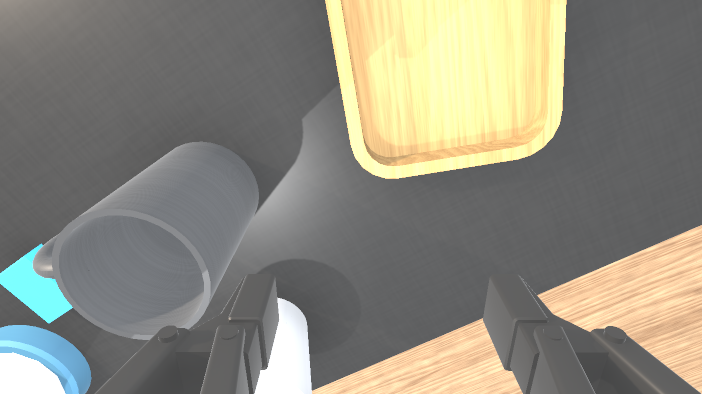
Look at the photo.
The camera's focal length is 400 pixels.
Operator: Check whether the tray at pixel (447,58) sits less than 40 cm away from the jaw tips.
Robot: yes
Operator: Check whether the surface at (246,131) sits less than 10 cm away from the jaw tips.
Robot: no
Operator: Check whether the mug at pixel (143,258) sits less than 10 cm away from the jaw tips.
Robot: no
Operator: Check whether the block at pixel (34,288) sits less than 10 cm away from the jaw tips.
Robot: no
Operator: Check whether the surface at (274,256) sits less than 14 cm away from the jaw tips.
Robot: no
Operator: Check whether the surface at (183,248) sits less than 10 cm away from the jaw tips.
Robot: no
